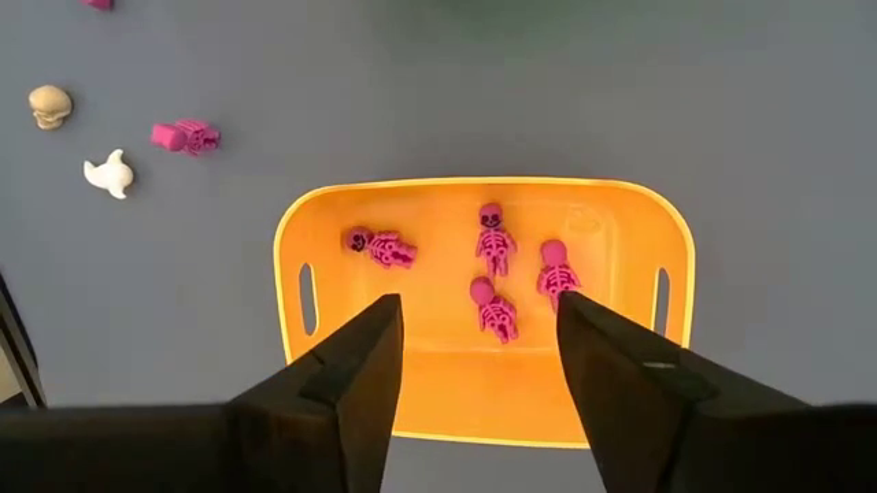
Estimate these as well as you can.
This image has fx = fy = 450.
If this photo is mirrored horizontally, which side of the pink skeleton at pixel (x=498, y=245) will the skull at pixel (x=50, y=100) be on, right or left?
right
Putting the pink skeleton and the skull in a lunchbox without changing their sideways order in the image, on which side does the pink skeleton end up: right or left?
right
